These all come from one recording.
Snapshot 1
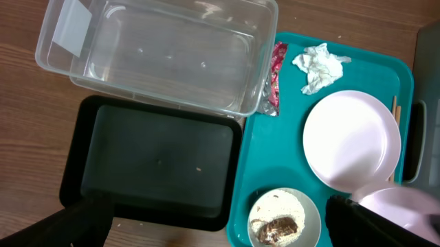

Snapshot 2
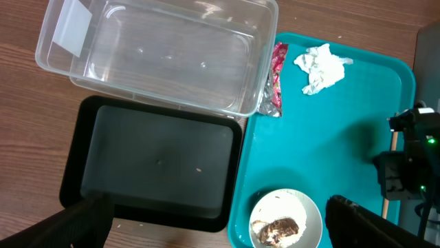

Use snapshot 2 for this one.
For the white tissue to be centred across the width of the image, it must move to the left.
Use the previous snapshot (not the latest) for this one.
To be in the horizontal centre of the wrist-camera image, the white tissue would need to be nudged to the left.
